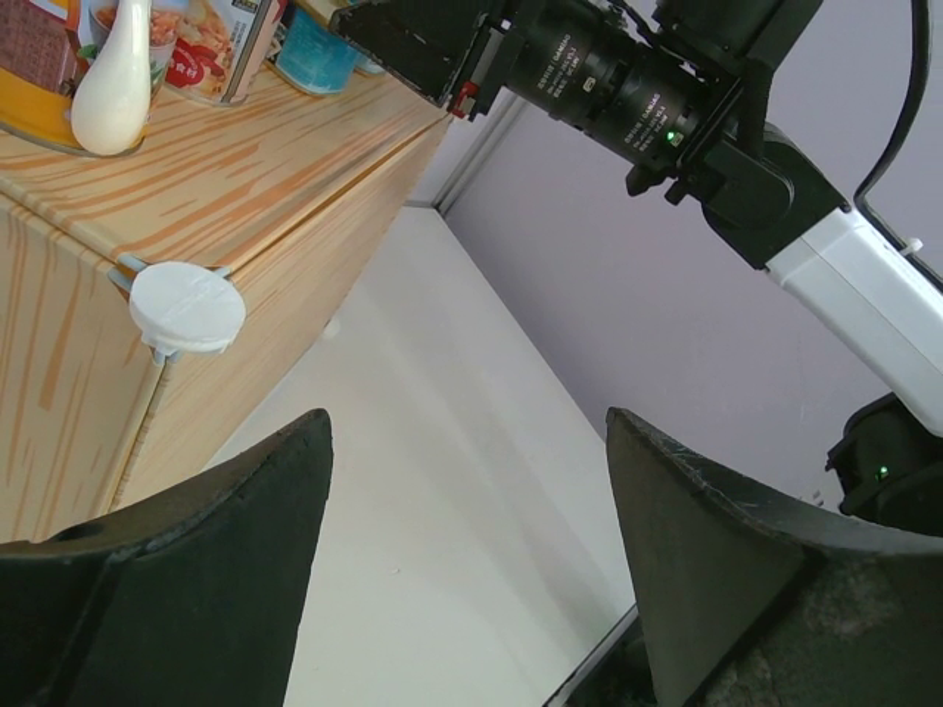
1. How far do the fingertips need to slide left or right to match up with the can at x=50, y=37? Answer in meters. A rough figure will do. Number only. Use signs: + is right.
-0.14
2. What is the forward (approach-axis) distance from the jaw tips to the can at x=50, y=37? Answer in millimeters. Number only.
120
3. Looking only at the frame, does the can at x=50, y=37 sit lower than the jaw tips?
no
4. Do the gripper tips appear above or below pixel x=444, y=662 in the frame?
above
